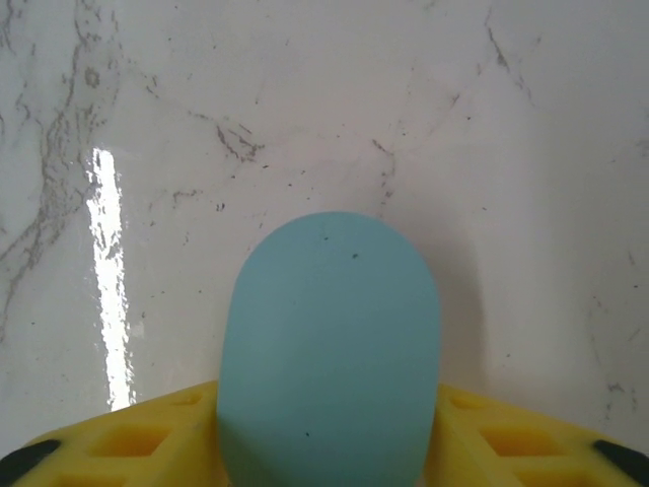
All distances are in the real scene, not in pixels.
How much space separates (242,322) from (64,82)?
0.280 ft

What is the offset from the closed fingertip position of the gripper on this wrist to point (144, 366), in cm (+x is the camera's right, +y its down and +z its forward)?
(-4.5, -0.6, 0.5)

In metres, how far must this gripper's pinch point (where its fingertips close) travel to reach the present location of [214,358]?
0.029

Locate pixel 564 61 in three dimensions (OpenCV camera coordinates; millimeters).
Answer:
(61, -47, 101)

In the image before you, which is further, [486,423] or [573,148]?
[573,148]

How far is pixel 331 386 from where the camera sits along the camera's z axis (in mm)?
72

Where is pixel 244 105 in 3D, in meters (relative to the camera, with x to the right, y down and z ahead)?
(-0.021, -0.037, 0.104)

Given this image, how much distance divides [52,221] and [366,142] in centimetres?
8.4

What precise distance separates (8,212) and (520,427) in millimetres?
128

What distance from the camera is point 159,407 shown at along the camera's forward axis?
0.075 metres

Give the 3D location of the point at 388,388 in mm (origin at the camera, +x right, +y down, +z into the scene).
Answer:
(12, 26, 73)

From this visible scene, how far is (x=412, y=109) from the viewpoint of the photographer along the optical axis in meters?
0.101

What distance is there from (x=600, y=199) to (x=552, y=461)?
2.67 inches

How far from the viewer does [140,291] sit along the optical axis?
100 mm

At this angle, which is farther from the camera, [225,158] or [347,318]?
[225,158]

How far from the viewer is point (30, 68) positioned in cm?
10.7

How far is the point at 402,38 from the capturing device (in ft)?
0.339

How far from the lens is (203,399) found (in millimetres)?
79

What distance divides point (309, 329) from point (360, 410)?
1.7 cm

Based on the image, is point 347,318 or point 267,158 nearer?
point 347,318

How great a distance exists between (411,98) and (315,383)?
2.87 inches

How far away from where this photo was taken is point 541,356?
0.094 metres

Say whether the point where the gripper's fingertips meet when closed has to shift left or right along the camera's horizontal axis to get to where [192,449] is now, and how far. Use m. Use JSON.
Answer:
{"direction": "left", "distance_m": 0.022}

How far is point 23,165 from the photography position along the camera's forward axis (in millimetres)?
105
